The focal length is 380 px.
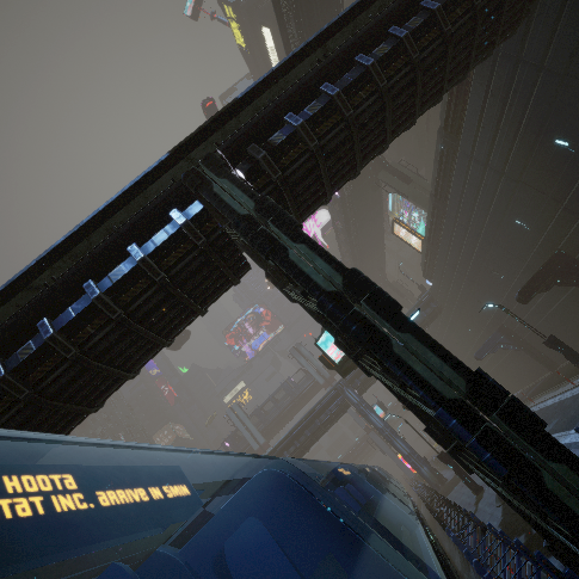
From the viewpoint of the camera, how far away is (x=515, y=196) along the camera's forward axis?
20036mm

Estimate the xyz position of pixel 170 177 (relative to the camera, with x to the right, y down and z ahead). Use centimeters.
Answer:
(-311, -295, 1014)

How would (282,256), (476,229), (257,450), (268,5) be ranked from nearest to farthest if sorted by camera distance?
1. (282,256)
2. (476,229)
3. (268,5)
4. (257,450)

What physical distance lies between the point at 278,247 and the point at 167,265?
9.76ft

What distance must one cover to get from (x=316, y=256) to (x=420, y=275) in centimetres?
7349

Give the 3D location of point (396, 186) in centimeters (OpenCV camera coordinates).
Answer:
(978, -934, 3418)

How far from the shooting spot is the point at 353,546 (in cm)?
428

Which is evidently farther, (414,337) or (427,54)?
(427,54)

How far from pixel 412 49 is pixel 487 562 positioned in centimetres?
1438

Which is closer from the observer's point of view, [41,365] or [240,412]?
[41,365]

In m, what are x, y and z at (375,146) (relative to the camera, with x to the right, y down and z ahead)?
(2.77, -4.60, 12.09)

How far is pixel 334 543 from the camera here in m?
4.34

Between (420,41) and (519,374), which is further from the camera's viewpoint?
(519,374)

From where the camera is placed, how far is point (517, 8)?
12.4m

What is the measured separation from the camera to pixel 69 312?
9302mm

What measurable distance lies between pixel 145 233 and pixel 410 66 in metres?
8.70

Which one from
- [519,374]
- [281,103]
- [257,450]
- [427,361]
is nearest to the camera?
[427,361]

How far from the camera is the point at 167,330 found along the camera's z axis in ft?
35.5

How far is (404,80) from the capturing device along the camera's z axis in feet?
35.5

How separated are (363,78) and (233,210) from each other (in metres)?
5.35

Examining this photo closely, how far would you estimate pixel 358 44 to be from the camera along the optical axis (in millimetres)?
10573

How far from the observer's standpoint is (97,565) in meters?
62.2

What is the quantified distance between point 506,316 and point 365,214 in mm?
19102
